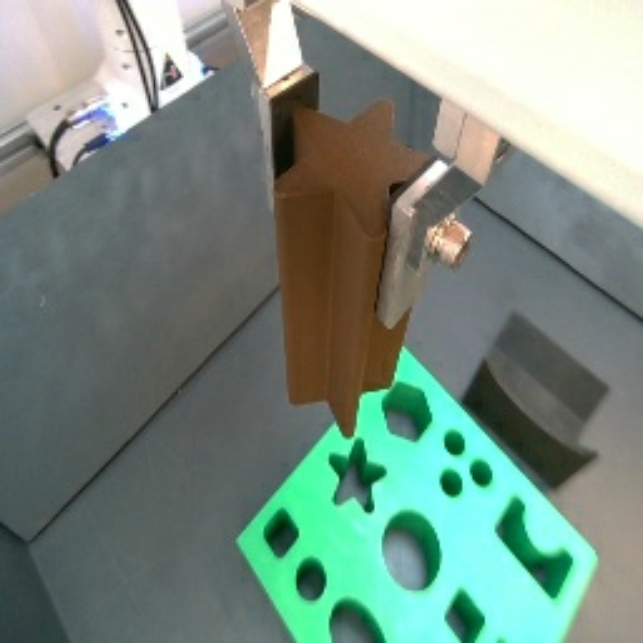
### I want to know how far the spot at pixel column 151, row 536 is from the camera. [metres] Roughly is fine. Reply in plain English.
The range from the camera to the spot at pixel column 151, row 536 is 0.40 metres.

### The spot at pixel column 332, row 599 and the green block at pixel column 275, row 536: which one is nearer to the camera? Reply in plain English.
When the spot at pixel column 332, row 599 and the green block at pixel column 275, row 536 are compared by distance to the camera, the closer is the spot at pixel column 332, row 599.

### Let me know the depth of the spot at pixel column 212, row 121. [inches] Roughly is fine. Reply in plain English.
From where the picture was taken, the spot at pixel column 212, row 121 is about 16 inches away.

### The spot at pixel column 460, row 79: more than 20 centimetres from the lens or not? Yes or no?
No

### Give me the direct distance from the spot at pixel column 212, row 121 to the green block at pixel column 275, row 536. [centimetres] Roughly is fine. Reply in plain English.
Straight-line distance, the spot at pixel column 212, row 121 to the green block at pixel column 275, row 536: 33 centimetres.

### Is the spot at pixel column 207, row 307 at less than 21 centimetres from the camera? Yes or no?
No

